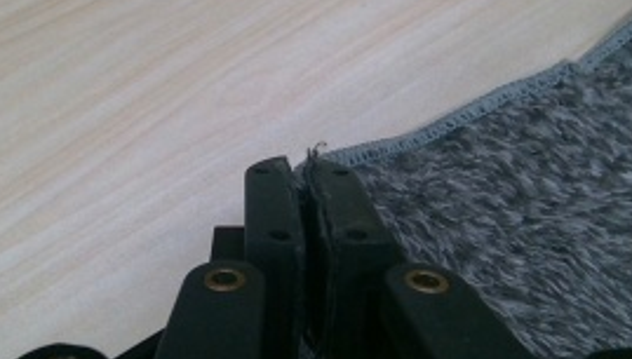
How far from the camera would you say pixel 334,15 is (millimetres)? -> 192 millimetres
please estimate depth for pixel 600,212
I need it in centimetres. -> 16.4 centimetres
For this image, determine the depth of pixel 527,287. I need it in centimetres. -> 14.8 centimetres
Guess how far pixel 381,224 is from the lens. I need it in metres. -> 0.089 metres
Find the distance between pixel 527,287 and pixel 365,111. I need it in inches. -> 2.9 inches
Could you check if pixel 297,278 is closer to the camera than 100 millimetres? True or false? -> true
